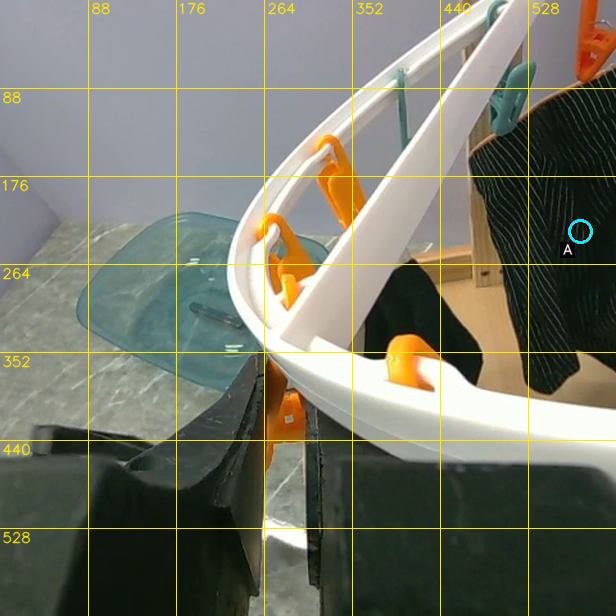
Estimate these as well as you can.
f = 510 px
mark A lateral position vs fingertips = Right by 0.197m.
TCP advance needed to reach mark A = 0.188m.
